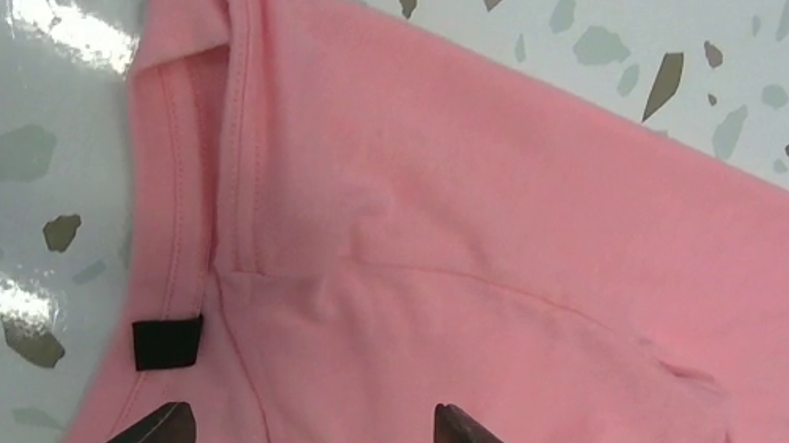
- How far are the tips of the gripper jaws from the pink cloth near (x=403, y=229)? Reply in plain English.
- The separation between the fingertips and the pink cloth measures 82 millimeters.
